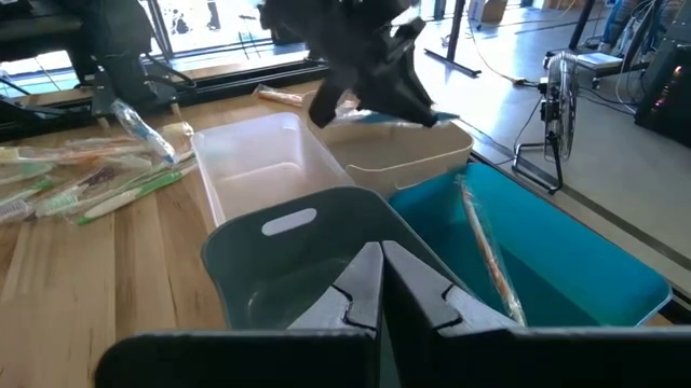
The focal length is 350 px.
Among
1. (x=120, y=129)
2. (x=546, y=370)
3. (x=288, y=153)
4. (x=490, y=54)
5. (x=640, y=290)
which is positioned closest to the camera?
(x=546, y=370)

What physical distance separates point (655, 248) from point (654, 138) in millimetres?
1108

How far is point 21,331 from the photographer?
0.912 feet

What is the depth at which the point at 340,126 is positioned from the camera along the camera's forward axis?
1.580 feet

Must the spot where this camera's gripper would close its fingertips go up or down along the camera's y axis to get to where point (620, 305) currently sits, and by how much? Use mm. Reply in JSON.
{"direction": "down", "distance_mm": 68}

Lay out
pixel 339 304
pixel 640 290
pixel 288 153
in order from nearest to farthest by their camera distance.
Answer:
pixel 339 304, pixel 640 290, pixel 288 153

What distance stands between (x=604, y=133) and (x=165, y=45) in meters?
3.625

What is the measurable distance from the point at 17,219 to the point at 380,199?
0.395 m

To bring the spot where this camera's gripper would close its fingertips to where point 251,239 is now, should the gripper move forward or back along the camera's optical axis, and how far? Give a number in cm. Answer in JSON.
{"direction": "forward", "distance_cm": 16.7}

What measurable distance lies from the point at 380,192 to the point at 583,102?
283.6 centimetres

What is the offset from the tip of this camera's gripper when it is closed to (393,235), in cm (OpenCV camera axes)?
(2.1, 1.4, 16.2)

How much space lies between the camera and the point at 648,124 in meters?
2.289

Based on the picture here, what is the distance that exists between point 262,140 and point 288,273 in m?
0.191

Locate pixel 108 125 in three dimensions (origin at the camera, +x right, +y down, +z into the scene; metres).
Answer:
(-0.377, -0.104, 0.532)

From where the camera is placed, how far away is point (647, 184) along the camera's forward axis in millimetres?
1779

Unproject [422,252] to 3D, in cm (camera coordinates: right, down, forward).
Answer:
(4.8, 4.1, 24.2)

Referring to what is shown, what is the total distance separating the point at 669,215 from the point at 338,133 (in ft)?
6.139

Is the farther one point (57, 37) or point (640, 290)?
point (57, 37)

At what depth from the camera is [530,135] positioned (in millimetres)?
2152

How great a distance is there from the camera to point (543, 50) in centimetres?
336.9

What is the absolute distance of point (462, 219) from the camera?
37.2cm

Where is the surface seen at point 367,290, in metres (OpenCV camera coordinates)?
(0.003, 0.020, 0.071)

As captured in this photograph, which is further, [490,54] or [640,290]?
[490,54]

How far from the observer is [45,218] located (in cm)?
37.6

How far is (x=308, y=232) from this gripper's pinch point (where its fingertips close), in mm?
200

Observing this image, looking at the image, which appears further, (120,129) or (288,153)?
(120,129)

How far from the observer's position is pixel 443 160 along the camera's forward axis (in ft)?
1.092
